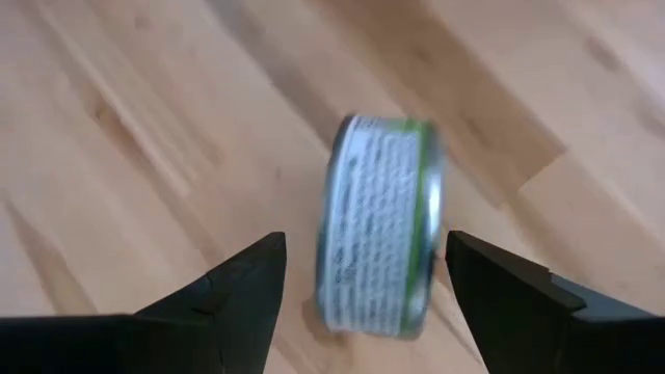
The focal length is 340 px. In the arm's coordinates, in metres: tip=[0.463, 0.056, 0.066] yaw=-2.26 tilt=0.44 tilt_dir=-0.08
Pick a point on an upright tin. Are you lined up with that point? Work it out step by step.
Upright tin: at (379, 241)
Going straight down, the gripper lands at: (371, 244)
Error right in the picture ~ 0.005 m
Error up in the picture ~ 0.004 m
Picture right, in the arm's axes = (cos(yaw), sin(yaw)) = (cos(-2.26), sin(-2.26)) = (-0.636, -0.772)
Picture up, in the arm's axes = (-sin(yaw), cos(yaw)) = (0.772, -0.636)
Move = error right * picture right + error up * picture up = 0.005 * (-0.636, -0.772) + 0.004 * (0.772, -0.636) = (0.000, -0.006) m
Goal = tip + move = (0.463, 0.056) + (0.000, -0.006) = (0.463, 0.050) m
Distance to move = sqrt(0.000**2 + (-0.006)**2) = 0.006 m
Lined up (within 0.02 m)? 0.006 < 0.02, so yes
